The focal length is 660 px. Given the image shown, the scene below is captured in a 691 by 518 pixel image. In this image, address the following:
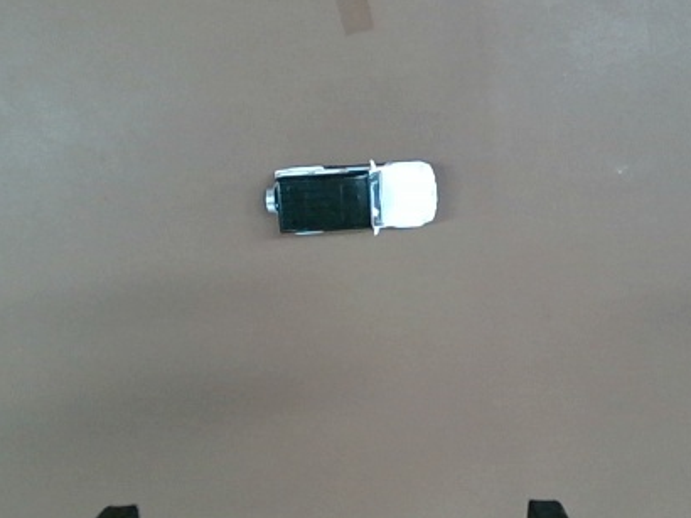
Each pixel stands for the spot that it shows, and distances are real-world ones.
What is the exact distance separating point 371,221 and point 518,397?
0.202 metres

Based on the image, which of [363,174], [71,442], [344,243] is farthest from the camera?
[71,442]

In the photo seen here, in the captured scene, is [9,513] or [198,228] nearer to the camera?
[198,228]

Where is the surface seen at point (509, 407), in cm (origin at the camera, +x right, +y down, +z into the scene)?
(14.3, 12.9, 56.1)

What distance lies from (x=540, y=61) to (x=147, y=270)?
0.362m

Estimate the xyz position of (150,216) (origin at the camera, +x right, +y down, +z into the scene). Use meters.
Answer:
(-0.160, -0.035, 0.549)

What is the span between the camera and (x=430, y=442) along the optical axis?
571mm

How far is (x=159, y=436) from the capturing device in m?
0.585

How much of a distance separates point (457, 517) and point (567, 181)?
12.34 inches

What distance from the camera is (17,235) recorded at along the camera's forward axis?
0.558 m

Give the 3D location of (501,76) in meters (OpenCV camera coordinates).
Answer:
(0.123, -0.143, 0.510)

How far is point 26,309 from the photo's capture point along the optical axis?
57.0 cm

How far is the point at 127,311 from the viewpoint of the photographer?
565mm

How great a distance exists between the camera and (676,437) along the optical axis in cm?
55.6

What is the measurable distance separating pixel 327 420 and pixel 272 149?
238mm

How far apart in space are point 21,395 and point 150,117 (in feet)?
0.894

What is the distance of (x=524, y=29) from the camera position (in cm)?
50.2

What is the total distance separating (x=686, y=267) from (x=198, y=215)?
40.8cm

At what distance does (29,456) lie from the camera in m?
0.596

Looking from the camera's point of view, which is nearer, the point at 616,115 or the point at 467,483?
the point at 616,115

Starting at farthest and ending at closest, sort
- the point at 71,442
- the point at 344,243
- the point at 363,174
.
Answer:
the point at 71,442
the point at 344,243
the point at 363,174

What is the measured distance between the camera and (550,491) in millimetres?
574

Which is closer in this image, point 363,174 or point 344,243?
point 363,174
